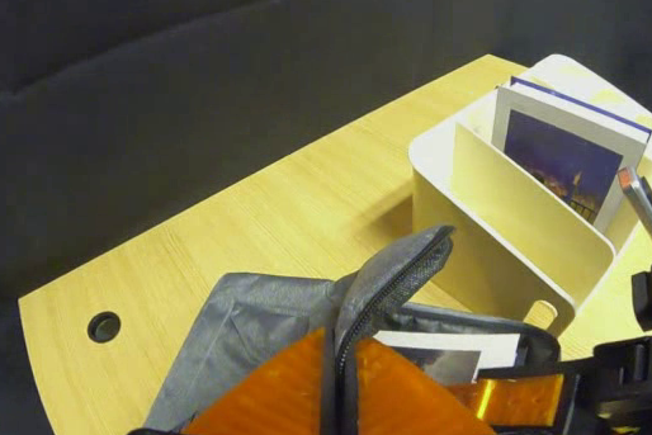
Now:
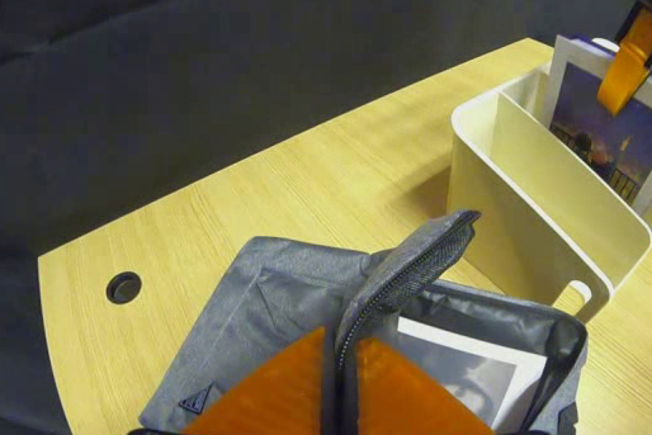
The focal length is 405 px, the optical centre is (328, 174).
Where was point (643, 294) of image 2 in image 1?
[614, 304]
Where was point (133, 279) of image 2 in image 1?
[113, 318]
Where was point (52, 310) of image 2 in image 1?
[37, 349]
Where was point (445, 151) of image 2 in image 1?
[408, 179]
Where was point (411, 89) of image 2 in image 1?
[372, 116]
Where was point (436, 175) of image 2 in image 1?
[402, 203]
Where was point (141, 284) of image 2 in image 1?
[120, 323]
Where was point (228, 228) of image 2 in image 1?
[201, 266]
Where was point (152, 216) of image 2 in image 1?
[126, 256]
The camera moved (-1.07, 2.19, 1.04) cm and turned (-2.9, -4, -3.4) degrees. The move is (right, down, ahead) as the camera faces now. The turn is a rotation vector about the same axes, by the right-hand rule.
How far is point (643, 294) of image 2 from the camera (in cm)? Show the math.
Match in image 1: (614, 304)
Lens distortion: too large to triangulate
Depth by eye ≈ 37.5 cm
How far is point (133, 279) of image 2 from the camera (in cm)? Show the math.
Match in image 1: (113, 318)
Lens distortion: too large to triangulate
Depth by eye ≈ 50.1 cm
